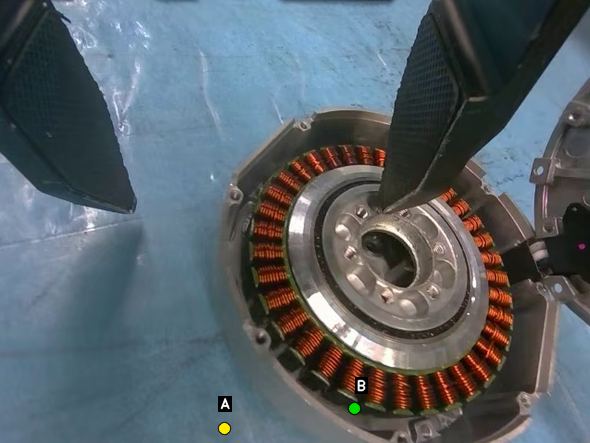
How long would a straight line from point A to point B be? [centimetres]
roughly 3.3 cm
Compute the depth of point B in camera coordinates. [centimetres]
Point B sits about 8.8 cm away.
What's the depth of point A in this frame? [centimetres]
Its depth is about 9.1 cm.
